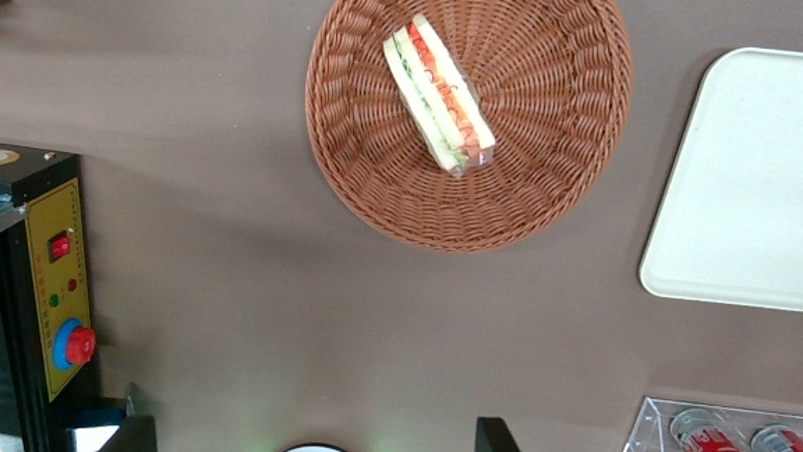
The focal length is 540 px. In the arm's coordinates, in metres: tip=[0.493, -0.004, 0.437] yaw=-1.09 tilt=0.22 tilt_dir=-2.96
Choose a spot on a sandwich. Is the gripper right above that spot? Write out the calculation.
Sandwich: at (435, 91)
Where the gripper would land: (372, 150)
Offset right in the image: about 0.056 m
Offset up in the image: about 0.066 m
Image right, in the arm's axes = (cos(yaw), sin(yaw)) = (cos(-1.09), sin(-1.09)) = (0.462, -0.887)
Image up, in the arm's axes = (-sin(yaw), cos(yaw)) = (0.887, 0.462)
Move = offset right * image right + offset up * image up = 0.056 * (0.462, -0.887) + 0.066 * (0.887, 0.462) = (0.084, -0.019) m
Target = tip + move = (0.493, -0.004) + (0.084, -0.019) = (0.577, -0.023) m
Distance to move = sqrt(0.084^2 + (-0.019)^2) = 0.086 m
Lined up (within 0.02 m)? 0.086 >= 0.02, so no
